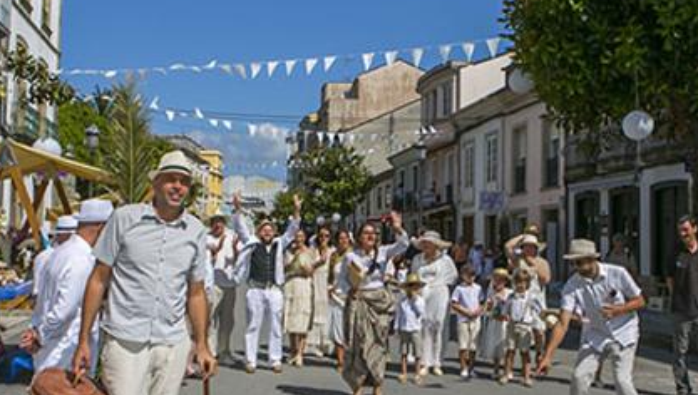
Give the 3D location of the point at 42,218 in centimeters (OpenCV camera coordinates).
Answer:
(-903, 61, 2718)

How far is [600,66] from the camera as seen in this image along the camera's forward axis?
42.2 feet

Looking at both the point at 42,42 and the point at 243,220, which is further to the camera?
the point at 42,42

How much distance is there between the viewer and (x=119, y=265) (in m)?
4.99

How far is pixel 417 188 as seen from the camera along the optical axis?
49327 mm

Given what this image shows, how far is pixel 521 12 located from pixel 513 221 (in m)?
21.7

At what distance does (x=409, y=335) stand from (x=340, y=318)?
1.32 m

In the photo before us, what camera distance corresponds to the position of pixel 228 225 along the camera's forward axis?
12217 millimetres

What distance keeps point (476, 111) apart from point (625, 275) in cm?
3102

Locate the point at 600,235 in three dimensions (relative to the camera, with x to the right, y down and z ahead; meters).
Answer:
(7.53, 1.13, 27.42)

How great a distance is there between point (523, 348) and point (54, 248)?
6.00m

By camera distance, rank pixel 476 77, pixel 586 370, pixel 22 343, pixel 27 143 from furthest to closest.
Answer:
pixel 476 77, pixel 27 143, pixel 586 370, pixel 22 343

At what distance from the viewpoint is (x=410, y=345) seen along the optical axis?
10.9 metres

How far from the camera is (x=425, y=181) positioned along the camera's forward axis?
47.9m

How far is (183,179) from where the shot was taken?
5.20 metres

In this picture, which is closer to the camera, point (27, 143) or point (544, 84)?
point (544, 84)

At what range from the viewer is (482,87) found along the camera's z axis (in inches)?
1674

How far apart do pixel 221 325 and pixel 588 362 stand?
18.8ft

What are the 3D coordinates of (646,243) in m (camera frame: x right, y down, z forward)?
(8.05, 1.24, 24.69)

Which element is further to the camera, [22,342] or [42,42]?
[42,42]

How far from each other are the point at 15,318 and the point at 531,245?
10.3 meters

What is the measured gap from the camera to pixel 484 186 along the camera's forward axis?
37.9 metres

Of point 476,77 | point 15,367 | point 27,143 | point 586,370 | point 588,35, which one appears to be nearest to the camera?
point 586,370
